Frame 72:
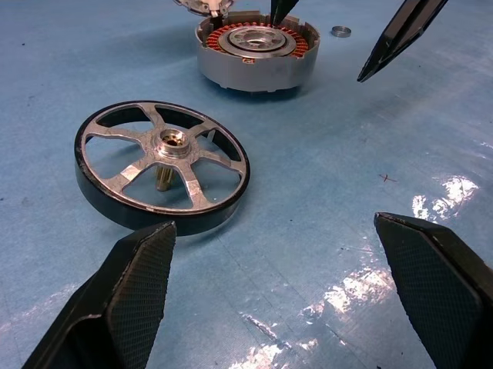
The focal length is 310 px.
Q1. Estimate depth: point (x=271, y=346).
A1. 11.8 centimeters

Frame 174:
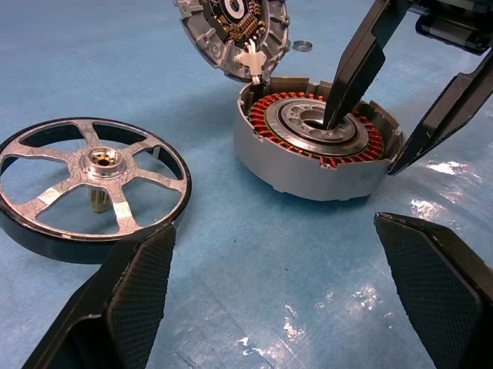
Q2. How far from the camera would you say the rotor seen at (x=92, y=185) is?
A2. 12.5 centimeters

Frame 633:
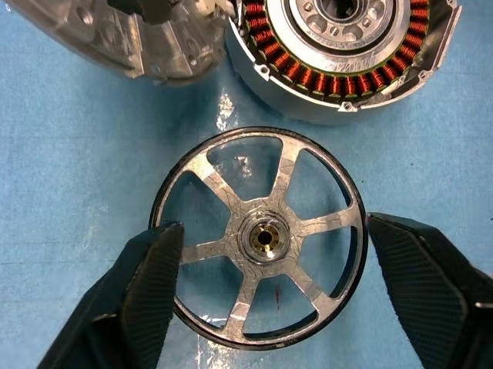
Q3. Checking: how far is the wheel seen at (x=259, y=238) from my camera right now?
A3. 10.8 centimeters

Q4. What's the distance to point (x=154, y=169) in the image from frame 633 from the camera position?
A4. 13.0 centimeters

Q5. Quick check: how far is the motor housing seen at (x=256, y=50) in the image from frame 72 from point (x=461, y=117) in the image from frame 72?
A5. 17.1 centimeters

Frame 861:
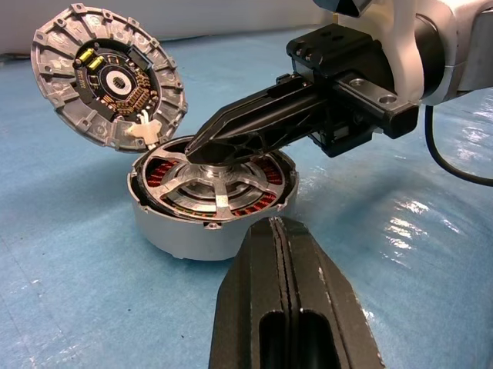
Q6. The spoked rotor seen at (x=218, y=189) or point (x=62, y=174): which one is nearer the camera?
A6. The spoked rotor seen at (x=218, y=189)

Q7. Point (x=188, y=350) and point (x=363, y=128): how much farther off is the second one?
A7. 3.6 centimeters

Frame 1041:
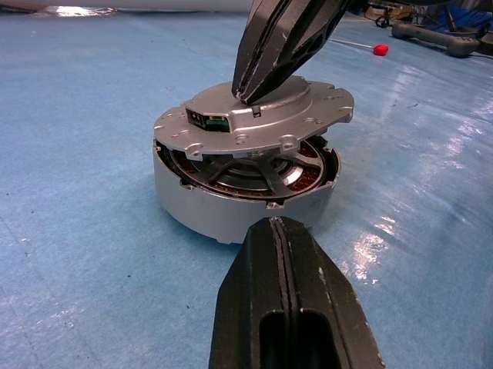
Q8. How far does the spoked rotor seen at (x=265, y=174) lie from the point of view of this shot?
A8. 12.7 centimeters

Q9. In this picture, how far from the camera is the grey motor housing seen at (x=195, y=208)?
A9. 12.2 centimeters

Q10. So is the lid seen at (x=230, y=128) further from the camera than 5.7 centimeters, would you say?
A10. Yes

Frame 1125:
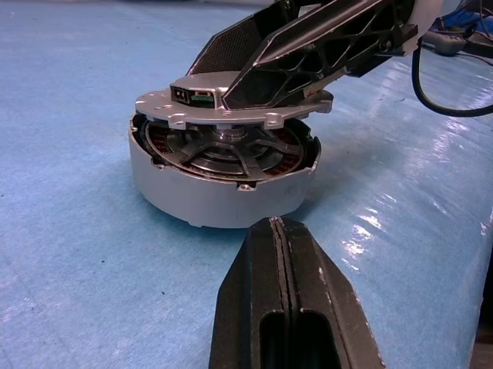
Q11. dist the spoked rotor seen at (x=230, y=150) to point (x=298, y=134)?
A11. 3.8 centimeters

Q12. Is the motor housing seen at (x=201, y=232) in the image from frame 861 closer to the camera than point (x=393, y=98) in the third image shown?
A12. No

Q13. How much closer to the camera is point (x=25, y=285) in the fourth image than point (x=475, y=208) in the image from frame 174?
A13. 3.2 centimeters

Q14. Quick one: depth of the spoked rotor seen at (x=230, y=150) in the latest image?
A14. 12.5 centimeters

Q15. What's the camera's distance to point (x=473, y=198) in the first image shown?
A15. 18.0 centimeters

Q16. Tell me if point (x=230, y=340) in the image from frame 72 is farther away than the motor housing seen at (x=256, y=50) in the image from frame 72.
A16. No

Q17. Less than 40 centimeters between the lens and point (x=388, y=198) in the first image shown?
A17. Yes

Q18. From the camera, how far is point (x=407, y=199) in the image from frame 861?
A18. 21.6 centimeters

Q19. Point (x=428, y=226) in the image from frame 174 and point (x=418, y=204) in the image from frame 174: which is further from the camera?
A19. Point (x=418, y=204) in the image from frame 174

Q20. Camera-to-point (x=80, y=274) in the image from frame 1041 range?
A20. 12.0 centimeters

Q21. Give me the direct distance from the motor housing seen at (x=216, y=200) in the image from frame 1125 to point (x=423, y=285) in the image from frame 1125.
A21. 10.3 centimeters

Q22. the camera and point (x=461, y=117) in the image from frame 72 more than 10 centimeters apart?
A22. Yes

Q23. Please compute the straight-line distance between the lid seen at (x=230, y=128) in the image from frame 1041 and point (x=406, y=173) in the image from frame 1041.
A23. 16.2 centimeters

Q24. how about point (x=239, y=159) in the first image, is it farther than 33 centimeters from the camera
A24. No

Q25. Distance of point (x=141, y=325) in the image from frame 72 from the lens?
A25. 7.3 centimeters

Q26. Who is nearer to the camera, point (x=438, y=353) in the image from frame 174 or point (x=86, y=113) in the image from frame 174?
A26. Point (x=438, y=353) in the image from frame 174

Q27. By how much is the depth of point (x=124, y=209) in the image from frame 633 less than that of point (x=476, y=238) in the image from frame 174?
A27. 3.0 centimeters

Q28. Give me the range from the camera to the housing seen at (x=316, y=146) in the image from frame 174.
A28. 15.6 centimeters

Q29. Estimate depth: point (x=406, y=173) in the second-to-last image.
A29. 22.4 centimeters

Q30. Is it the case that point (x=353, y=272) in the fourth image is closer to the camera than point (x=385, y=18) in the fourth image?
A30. No

